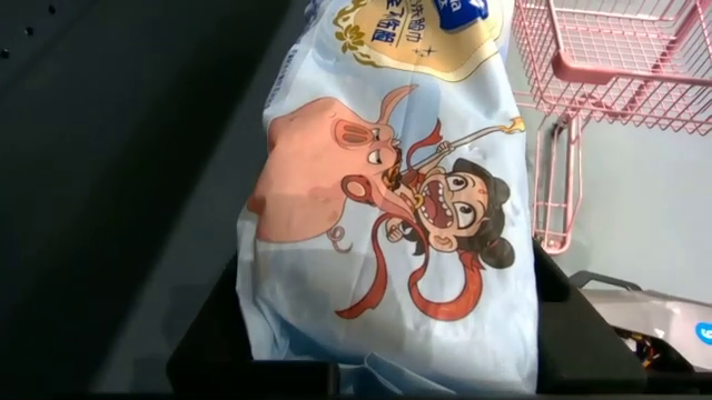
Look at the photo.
depth reading for the point at (265, 35) = 26.5 cm.
distance between the point at (305, 59) and the point at (396, 206) = 6.2 cm.
est. distance the point at (227, 29) to the point at (265, 35) = 2.8 cm.
lens-to-point at (454, 149) distance = 9.1 cm.
Euclidean distance the point at (225, 243) to the point at (541, 376) = 15.2 cm.
the point at (305, 59) depth (from camera) = 11.7 cm.
